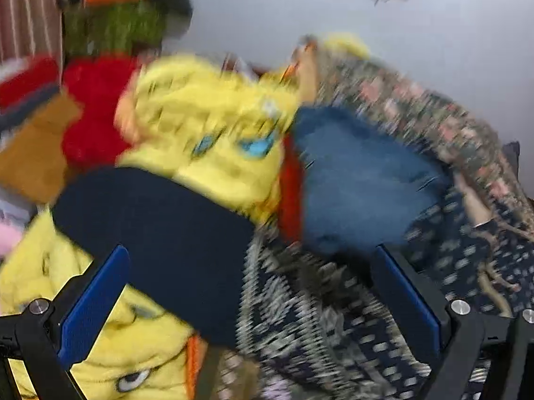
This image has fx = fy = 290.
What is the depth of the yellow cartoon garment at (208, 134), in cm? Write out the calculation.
Real span ≈ 22.1 cm
Edge pixels: (134, 117), (282, 152)
Apparent span = √((282 − 134)² + (152 − 117)²) = 152 px
Distance = focal length × real span ÷ apparent span = 290 × 22.1 ÷ 152 = 42.2 cm
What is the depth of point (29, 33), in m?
1.037
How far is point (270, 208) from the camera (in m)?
0.382
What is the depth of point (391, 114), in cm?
59.4
